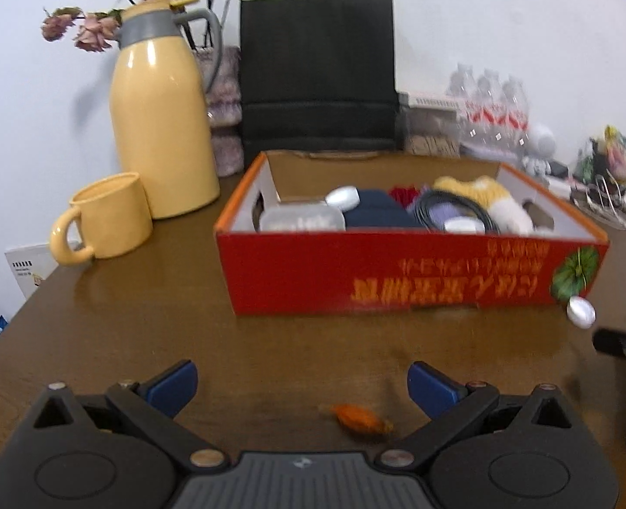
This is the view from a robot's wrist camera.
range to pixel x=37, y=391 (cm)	15.8
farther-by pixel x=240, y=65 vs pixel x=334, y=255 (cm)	25.9
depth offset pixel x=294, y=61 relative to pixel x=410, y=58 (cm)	-7.6
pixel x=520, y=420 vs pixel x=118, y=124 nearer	pixel x=520, y=420
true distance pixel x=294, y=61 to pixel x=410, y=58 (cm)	24.4
